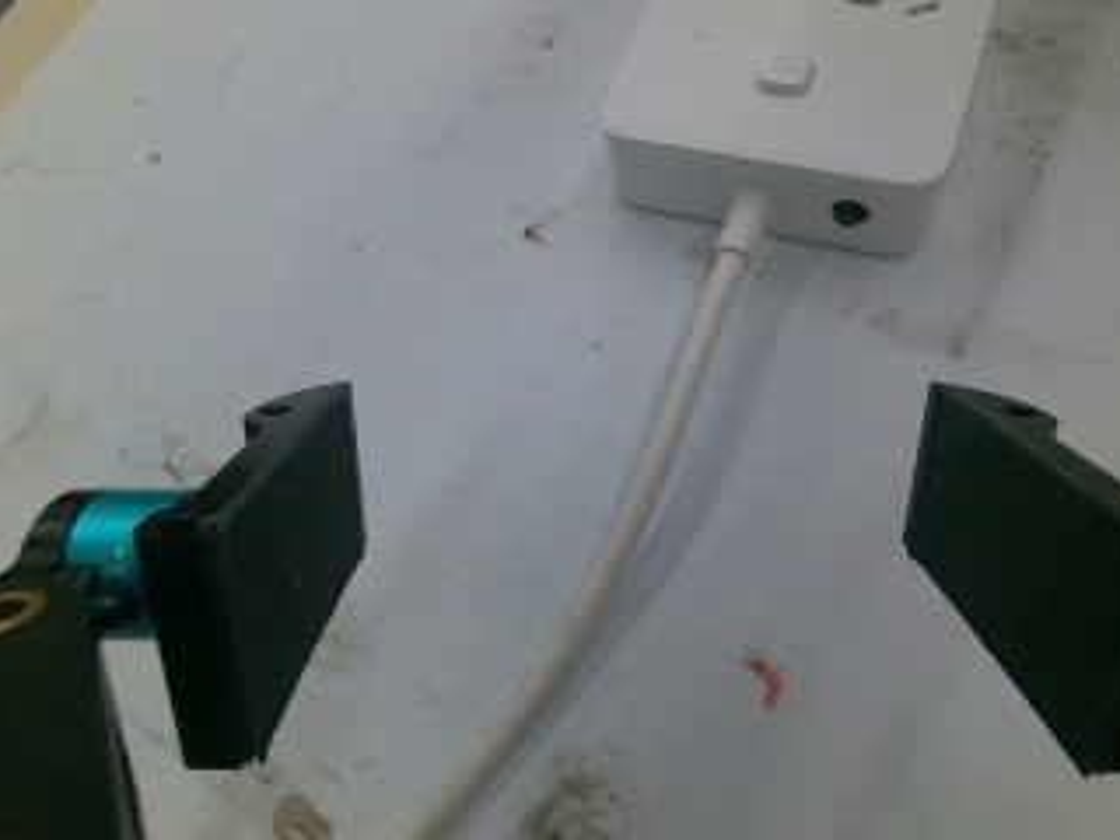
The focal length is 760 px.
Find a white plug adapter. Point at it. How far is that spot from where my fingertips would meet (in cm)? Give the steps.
Where the fingertips would meet: pixel (632, 470), depth ≈ 11.4 cm
White plug adapter: pixel (785, 96), depth ≈ 18.8 cm
Forward = object depth - fingertip depth = 18.8 - 11.4 = 7.4 cm
Right of the fingertips ≈ 4.5 cm
Down from the fingertips ≈ -8.8 cm
Total distance = √(forward² + right² + down²) = √(7.4² + 4.5² + (-8.8)²) = 12.3 cm
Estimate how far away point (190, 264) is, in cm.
25.1
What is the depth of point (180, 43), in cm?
30.0
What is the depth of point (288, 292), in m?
0.237
